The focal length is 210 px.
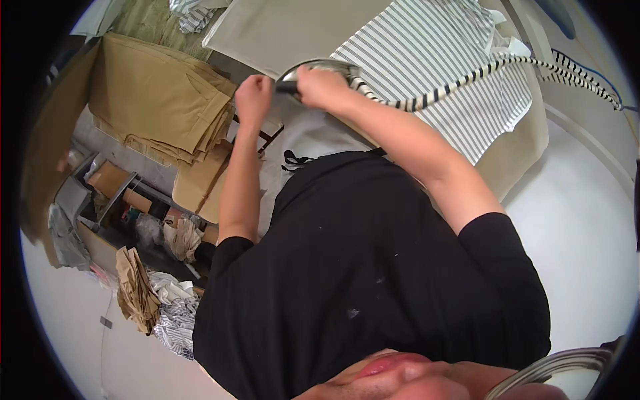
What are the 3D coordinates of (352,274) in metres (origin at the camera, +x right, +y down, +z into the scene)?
(0.016, 0.069, 0.198)

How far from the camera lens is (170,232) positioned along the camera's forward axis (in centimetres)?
123.4

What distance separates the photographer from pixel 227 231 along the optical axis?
375 millimetres

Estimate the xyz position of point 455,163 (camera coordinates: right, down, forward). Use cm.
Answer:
(17.4, -6.1, 26.0)

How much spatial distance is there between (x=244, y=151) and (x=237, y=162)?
26mm

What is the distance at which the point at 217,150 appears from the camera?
0.63 metres

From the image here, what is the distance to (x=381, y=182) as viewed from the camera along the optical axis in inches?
12.81

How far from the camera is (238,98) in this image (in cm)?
37.4

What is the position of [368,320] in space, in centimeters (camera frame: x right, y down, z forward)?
(3.0, 11.0, 17.3)

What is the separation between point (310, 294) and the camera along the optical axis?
0.607ft

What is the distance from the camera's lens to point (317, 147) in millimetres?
492

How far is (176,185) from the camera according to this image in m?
0.69

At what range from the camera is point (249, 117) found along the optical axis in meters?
0.38
